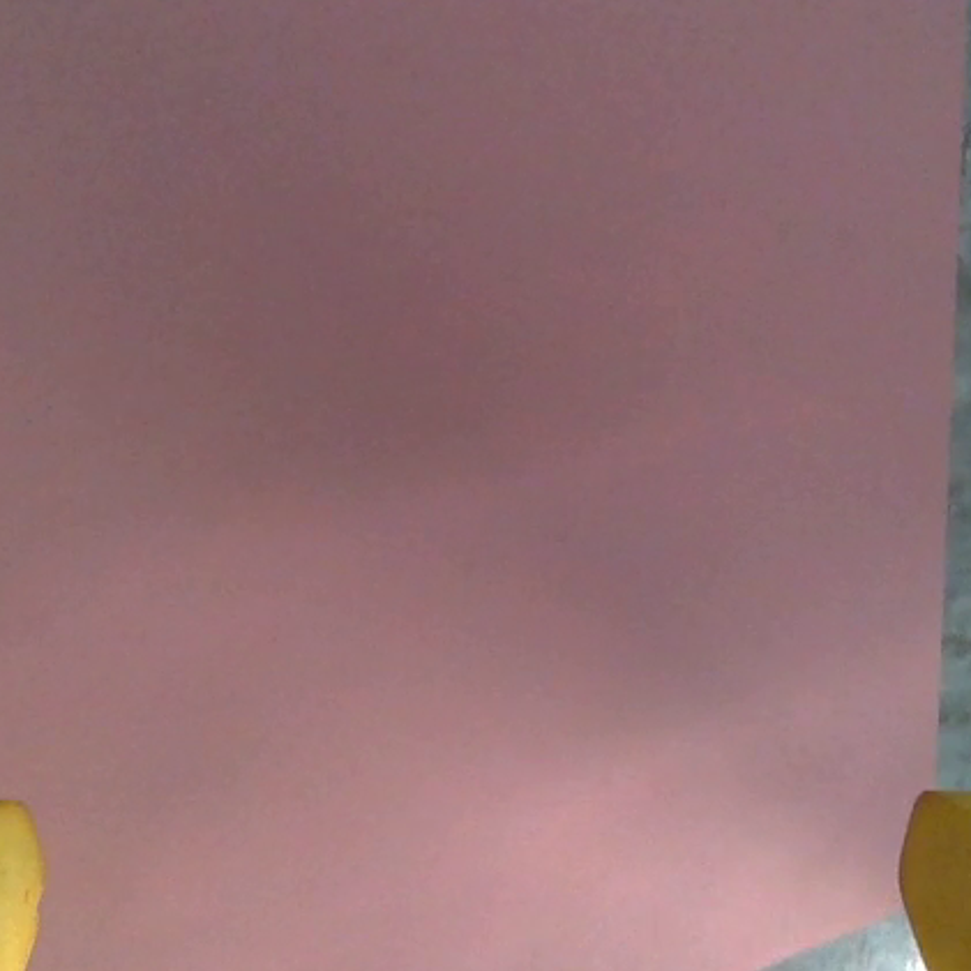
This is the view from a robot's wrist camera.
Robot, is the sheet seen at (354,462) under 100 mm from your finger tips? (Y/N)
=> Y
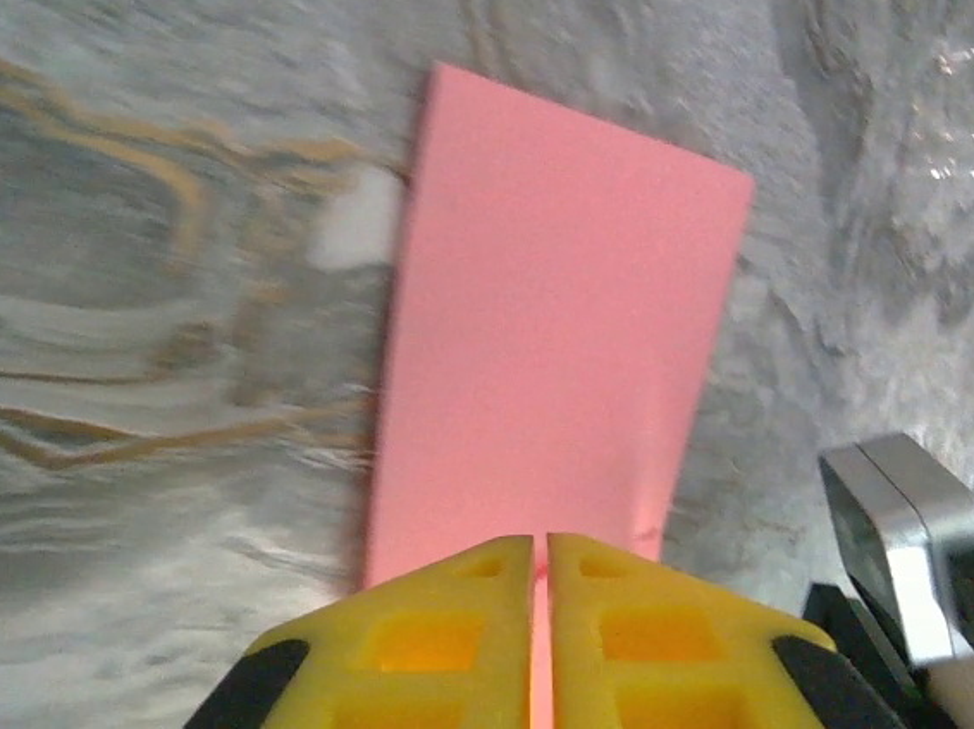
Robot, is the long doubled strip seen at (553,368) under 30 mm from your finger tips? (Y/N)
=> N
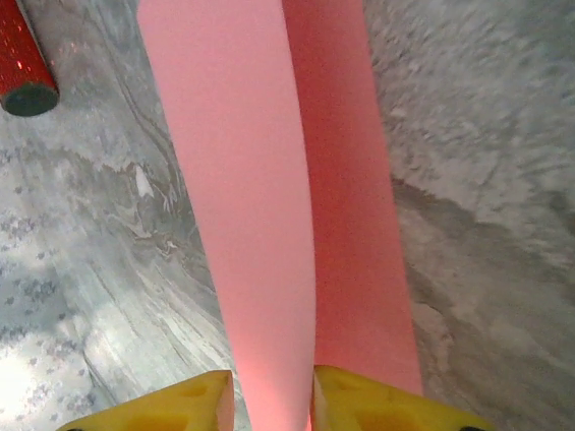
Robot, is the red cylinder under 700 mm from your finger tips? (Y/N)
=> Y
